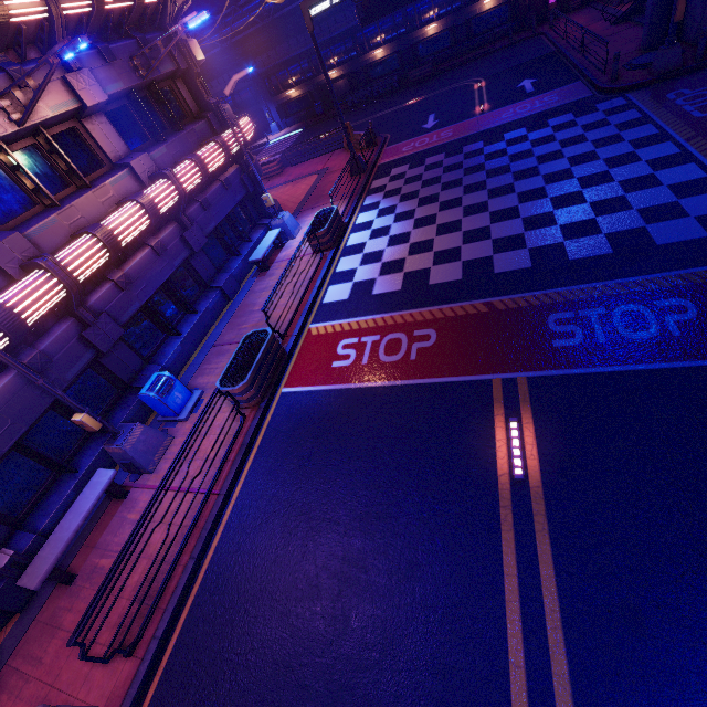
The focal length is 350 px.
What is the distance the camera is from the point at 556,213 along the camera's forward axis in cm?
1078

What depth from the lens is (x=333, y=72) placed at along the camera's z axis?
118 feet

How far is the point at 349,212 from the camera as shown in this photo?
16.3 metres

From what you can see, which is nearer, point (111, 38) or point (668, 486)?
point (668, 486)

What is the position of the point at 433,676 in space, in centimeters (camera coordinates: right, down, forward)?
(106, 426, 466)

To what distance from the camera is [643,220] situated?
9.20 m

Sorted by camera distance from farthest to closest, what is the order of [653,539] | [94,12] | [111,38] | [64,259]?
[111,38] > [94,12] > [64,259] > [653,539]

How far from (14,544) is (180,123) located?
14.3m

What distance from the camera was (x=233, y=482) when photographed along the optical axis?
26.2ft

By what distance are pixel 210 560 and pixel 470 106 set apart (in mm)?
26039

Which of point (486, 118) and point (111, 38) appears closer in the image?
point (111, 38)

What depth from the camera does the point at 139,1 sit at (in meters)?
10.9

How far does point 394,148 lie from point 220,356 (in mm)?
17029

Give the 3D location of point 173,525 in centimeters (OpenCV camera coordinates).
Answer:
(-388, 371, 763)

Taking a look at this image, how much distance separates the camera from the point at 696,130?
36.6ft

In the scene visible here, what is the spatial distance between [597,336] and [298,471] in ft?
22.6

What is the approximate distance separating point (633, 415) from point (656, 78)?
661 inches

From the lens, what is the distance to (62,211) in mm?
9086

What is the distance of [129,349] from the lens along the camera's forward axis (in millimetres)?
10789

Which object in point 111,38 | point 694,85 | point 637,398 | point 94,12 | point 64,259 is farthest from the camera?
point 694,85

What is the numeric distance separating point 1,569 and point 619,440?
1199 centimetres

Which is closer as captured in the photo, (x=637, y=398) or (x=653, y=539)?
(x=653, y=539)

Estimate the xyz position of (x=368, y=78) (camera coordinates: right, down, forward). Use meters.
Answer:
(1.53, -28.20, 36.31)
